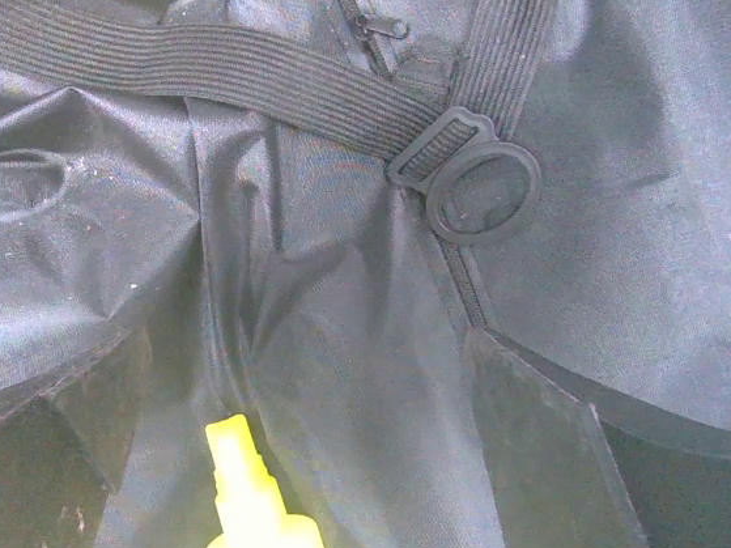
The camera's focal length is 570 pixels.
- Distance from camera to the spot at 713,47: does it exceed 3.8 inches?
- yep
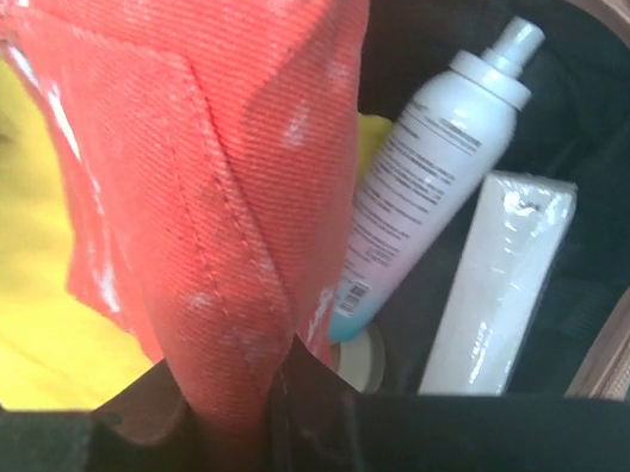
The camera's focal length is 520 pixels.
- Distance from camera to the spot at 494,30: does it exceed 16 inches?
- nope
